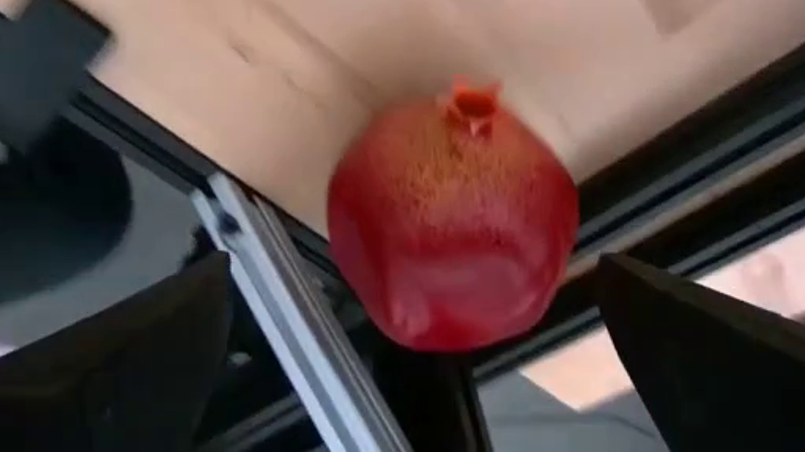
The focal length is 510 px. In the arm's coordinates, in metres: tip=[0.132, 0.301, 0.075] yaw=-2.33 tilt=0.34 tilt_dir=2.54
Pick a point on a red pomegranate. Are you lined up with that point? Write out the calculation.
Red pomegranate: at (456, 219)
Spot straight below the gripper: (392, 83)
Error right in the picture ≈ 0.015 m
Error up in the picture ≈ -0.017 m
Picture right, in the arm's axes = (cos(yaw), sin(yaw)) = (cos(-2.33), sin(-2.33)) = (-0.688, -0.725)
Picture up, in the arm's axes = (-sin(yaw), cos(yaw)) = (0.725, -0.688)
Move = error right × picture right + error up × picture up = 0.015 × (-0.688, -0.725) + (-0.017) × (0.725, -0.688) = (-0.023, 0.001) m
Goal = tip + move = (0.132, 0.301) + (-0.023, 0.001) = (0.109, 0.302) m
Distance to move = √((-0.023)² + 0.001²) = 0.023 m
Lined up (within 0.02 m)? 0.023 ≥ 0.02, so no
